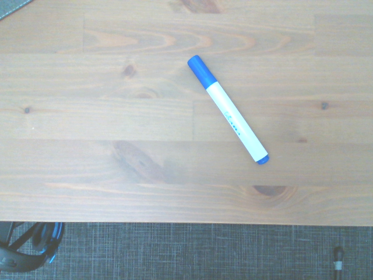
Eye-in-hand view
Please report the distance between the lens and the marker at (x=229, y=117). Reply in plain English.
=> Depth: 14.2 inches.
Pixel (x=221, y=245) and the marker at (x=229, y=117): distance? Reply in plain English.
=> About 29.0 inches.
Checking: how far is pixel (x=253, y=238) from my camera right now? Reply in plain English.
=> 40.2 inches.
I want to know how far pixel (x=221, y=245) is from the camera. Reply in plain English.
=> I'd say 40.1 inches.
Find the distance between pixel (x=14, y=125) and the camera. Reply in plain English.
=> It's roughly 14.8 inches from the lens.
